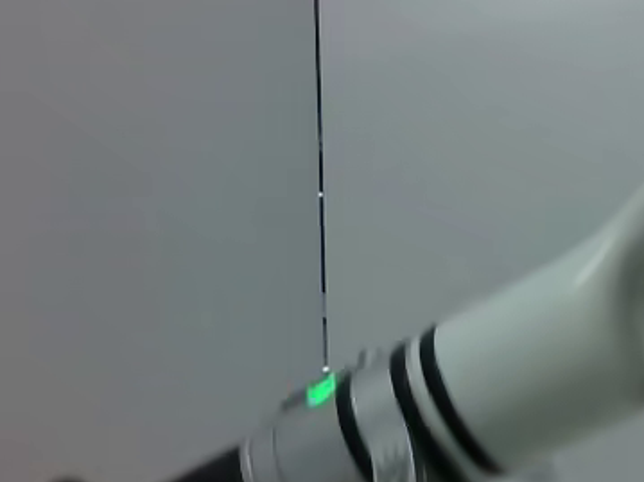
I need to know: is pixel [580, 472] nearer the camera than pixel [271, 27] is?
Yes.

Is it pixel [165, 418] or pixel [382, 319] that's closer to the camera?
pixel [165, 418]

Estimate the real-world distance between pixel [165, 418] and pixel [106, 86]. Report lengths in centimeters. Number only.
25

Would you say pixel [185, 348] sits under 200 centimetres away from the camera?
Yes.

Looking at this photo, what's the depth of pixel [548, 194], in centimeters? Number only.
94

